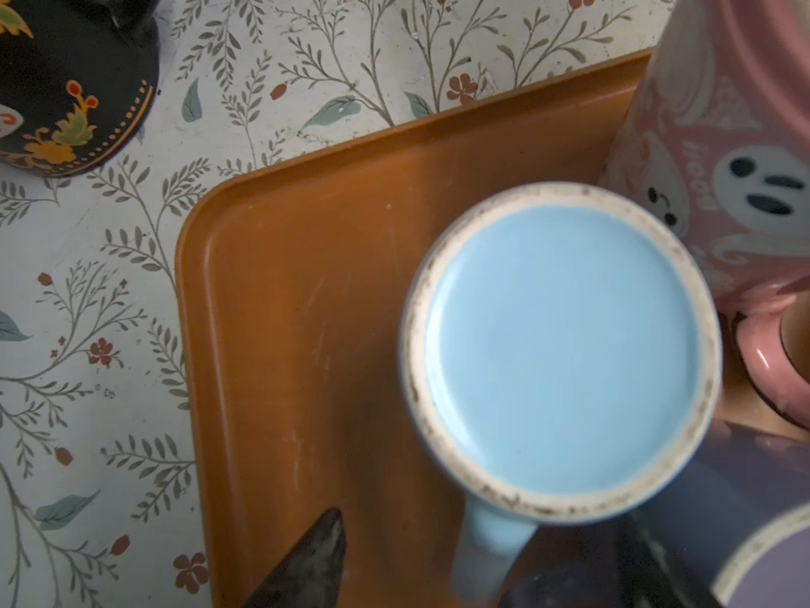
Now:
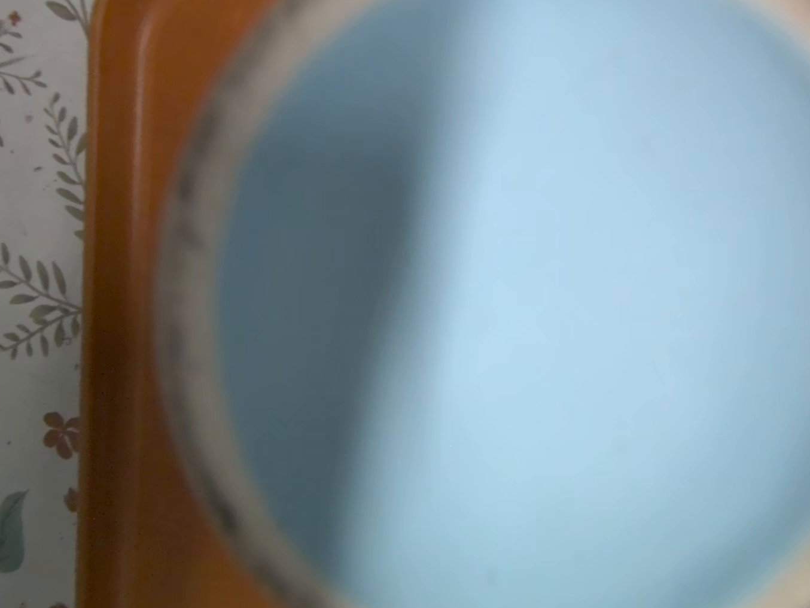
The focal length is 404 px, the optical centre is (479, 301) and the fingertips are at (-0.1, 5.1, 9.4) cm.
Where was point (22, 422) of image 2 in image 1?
[157, 574]
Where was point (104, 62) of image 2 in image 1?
[186, 285]
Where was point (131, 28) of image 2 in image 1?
[197, 258]
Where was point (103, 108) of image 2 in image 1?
[189, 313]
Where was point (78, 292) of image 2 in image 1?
[189, 448]
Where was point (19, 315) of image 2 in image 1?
[146, 485]
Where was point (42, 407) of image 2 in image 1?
[172, 554]
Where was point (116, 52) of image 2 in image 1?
[191, 277]
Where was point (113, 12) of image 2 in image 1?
[186, 253]
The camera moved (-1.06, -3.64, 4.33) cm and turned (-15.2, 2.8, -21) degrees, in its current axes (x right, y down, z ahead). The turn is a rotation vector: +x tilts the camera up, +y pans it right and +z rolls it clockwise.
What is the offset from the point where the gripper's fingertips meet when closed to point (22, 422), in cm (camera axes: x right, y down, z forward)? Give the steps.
Same point in image 1: (157, 574)
Lens distortion: small, but non-square pixels can throw off triangulation
Depth ≈ 14.6 cm
Right of the camera ≈ -16.6 cm
Down from the camera ≈ 4.1 cm
Offset = (right, down, depth) - fingertips = (-16.6, 4.1, 14.6) - (-0.1, 5.1, 9.4) = (-16.5, -1.0, 5.2) cm
Between the fingers? no
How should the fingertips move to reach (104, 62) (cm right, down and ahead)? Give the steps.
Same point in image 1: (186, 285)
Lens distortion: small
Corrected for the turn = (186, 285) rotated by (15.2, -2.8, 21) degrees = (177, 49)
Disparity in x = 177 - 104 = 73 px
Pixels from centre = 177 - 479 = -302 px
Depth = (focal length · move right - pixels from centre · move ahead) / disparity = (404 · (-1.06) - (-302) · 4.33) / 73 = (-428.24 - (-1307.66)) / 73 = 879.42 / 73 = 12.0 cm
Right of the camera ≈ -11.2 cm
Down from the camera ≈ -6.6 cm
Offset = (right, down, depth) - fingertips = (-11.2, -6.6, 12.0) - (-0.1, 5.1, 9.4) = (-11.1, -11.7, 2.6) cm
Between the fingers? no
